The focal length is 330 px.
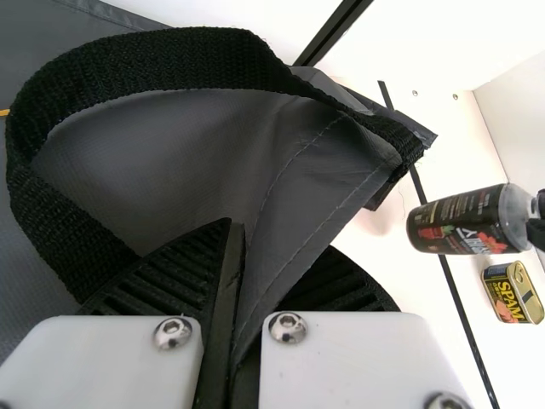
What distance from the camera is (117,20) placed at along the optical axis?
1.012ft

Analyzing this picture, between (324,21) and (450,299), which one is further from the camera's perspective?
(450,299)

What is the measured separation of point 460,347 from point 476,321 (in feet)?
0.206

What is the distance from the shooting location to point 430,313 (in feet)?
1.592

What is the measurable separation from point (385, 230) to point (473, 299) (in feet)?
0.682

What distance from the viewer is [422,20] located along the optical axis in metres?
0.458

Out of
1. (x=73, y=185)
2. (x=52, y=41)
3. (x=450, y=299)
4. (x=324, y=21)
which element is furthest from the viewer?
(x=450, y=299)

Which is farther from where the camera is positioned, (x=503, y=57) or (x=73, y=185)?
(x=503, y=57)

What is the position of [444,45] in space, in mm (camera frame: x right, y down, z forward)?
(281, -250, 536)

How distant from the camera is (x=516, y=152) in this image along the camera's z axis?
69.1 centimetres

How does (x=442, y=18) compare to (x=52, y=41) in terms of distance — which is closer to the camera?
(x=52, y=41)

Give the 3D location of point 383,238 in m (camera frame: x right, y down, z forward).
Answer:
(0.162, 0.057, 0.485)

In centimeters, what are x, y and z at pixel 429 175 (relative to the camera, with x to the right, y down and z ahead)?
(27.6, -4.1, 58.1)

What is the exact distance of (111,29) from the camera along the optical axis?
0.301m

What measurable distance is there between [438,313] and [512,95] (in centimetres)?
50.4

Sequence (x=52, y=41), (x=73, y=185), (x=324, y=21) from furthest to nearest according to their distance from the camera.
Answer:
(x=324, y=21) > (x=52, y=41) > (x=73, y=185)

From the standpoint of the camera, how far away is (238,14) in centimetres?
36.4

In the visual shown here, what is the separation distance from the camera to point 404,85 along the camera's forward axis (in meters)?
0.625

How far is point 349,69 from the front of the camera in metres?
0.534

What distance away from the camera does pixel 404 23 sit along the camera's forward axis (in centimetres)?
45.4

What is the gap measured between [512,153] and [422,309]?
444 millimetres

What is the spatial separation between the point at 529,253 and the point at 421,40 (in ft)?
1.608
